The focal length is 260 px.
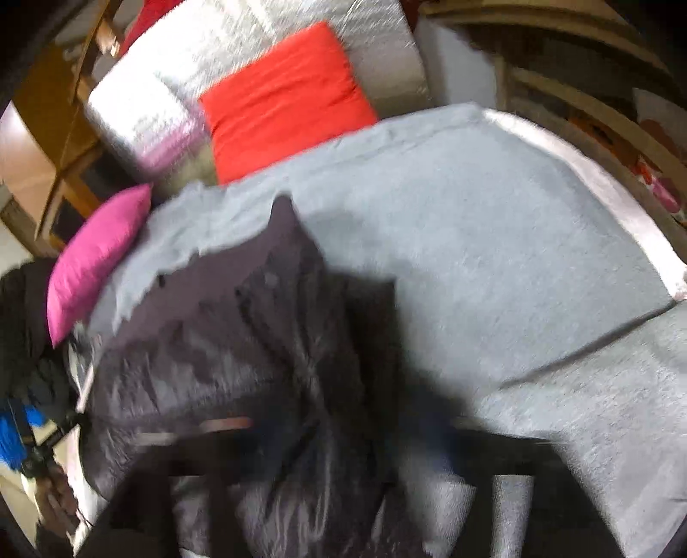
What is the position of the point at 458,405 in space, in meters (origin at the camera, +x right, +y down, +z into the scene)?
(0.067, 0.064, 0.143)

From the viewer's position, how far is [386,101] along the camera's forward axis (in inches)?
23.38

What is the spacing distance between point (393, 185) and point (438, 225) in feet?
0.29

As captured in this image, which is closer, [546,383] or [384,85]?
[546,383]

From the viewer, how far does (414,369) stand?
6.44 inches

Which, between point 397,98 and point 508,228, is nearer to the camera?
point 508,228

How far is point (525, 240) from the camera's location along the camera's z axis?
0.18m

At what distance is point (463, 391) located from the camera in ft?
0.48

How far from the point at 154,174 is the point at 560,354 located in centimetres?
112.4

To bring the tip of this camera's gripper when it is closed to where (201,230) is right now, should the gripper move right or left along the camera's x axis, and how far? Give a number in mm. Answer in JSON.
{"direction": "left", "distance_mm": 272}

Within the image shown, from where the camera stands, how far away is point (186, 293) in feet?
0.95

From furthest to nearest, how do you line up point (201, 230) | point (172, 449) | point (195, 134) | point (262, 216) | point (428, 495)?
point (195, 134), point (201, 230), point (262, 216), point (428, 495), point (172, 449)

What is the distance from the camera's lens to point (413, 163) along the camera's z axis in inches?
11.36

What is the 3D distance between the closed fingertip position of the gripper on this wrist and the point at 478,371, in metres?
0.08

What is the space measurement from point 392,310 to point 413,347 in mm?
33

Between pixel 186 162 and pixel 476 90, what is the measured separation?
3.241 feet

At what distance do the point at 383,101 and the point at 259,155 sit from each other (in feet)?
1.31

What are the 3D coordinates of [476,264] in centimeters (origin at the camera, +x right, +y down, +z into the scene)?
(9.9, -2.8, 18.8)

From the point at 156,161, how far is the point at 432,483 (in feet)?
3.53

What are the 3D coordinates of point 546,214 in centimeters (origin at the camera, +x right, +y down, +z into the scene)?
(18.7, -8.1, 18.9)

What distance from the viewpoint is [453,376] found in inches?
6.02

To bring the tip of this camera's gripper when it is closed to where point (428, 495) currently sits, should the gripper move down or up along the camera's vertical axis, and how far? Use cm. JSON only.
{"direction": "down", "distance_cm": 8.0}

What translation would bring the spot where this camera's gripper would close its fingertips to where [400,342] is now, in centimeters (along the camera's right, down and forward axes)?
(3.4, -0.8, 4.7)

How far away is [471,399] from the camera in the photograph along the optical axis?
142mm

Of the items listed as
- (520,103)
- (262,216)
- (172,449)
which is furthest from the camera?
(520,103)

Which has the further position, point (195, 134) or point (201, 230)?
point (195, 134)

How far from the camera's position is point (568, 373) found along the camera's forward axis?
0.406ft
